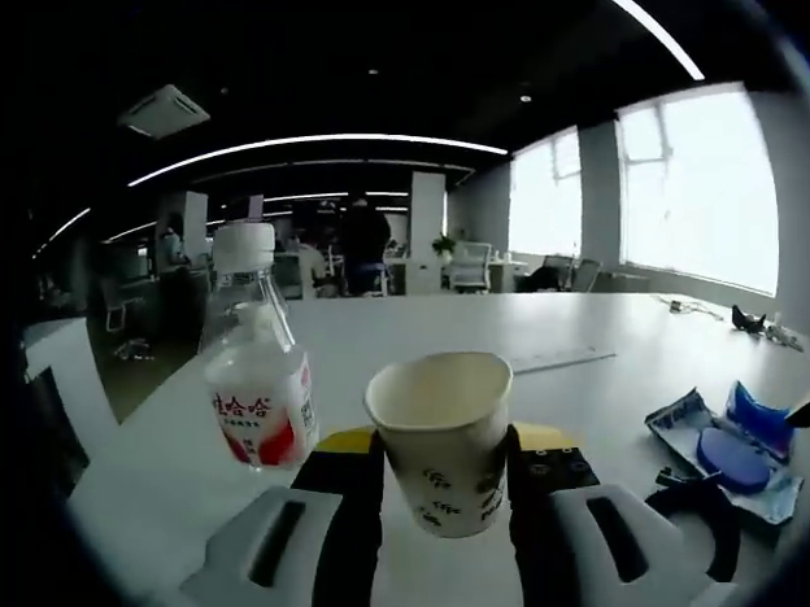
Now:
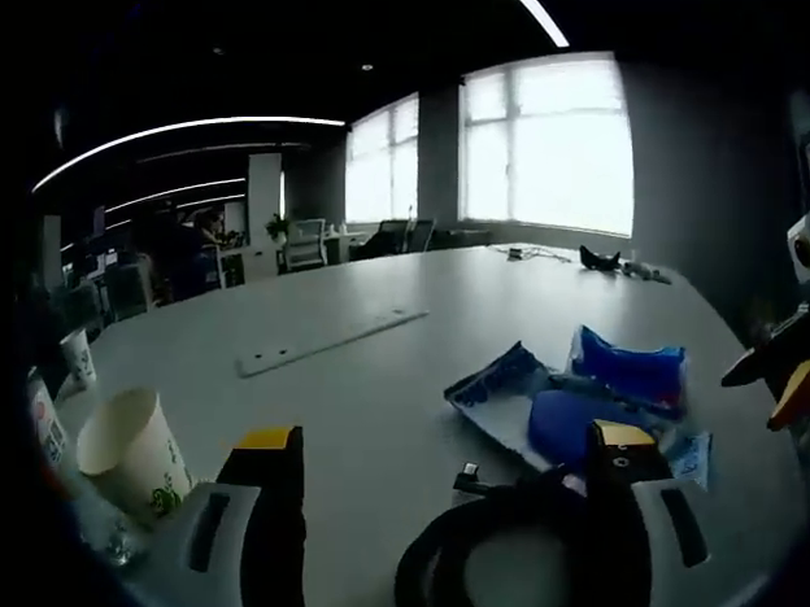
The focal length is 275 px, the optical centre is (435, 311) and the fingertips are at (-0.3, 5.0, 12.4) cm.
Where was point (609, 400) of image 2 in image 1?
[747, 442]
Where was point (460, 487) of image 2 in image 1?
[662, 479]
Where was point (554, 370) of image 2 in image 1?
[715, 414]
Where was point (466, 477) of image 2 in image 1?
[665, 473]
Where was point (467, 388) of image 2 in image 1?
[661, 417]
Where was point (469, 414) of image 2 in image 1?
[662, 435]
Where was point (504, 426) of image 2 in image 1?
[684, 446]
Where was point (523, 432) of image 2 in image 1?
[694, 453]
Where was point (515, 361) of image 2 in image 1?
[692, 402]
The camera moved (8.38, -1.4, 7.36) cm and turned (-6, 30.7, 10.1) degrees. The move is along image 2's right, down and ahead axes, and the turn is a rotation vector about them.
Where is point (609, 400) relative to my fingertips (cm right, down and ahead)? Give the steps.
Match in image 1: (747, 442)
Lens distortion: too large to triangulate
Depth by eye ~ 20.3 cm
Right of the camera ~ 15.7 cm
Down from the camera ~ 8.0 cm
From the fingertips = (right, down, depth) - fingertips = (15.7, 8.0, 20.3) - (-0.3, 5.0, 12.4) = (16.0, 3.0, 7.9) cm
Would closing now pinch that exact spot? no
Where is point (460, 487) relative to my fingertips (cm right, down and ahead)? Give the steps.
Match in image 1: (662, 479)
Lens distortion: too large to triangulate
Depth by eye ~ 13.0 cm
Right of the camera ~ 1.4 cm
Down from the camera ~ 9.8 cm
From the fingertips = (right, down, depth) - fingertips = (1.4, 9.8, 13.0) - (-0.3, 5.0, 12.4) = (1.7, 4.8, 0.6) cm
Would closing now pinch that exact spot? no
